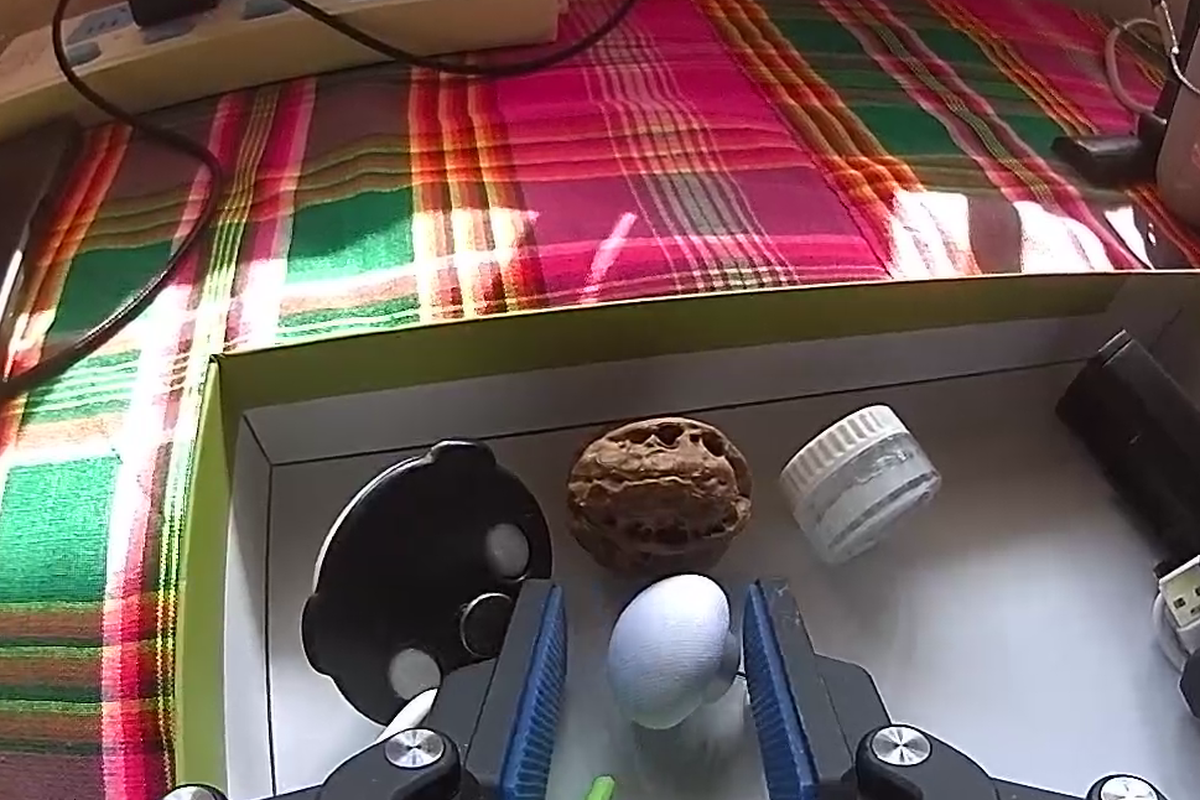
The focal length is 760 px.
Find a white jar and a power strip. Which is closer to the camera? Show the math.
White jar: at (860, 478), depth ≈ 13.1 cm
Power strip: at (301, 30), depth ≈ 23.4 cm
Compare the depths: 13.1 < 23.4
Closer: white jar
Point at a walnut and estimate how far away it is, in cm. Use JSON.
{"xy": [660, 498], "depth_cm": 12.4}
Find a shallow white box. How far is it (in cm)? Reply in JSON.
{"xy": [1022, 332], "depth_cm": 17.0}
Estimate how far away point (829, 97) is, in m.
0.269
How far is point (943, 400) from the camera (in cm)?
17.4
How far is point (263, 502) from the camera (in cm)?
13.5
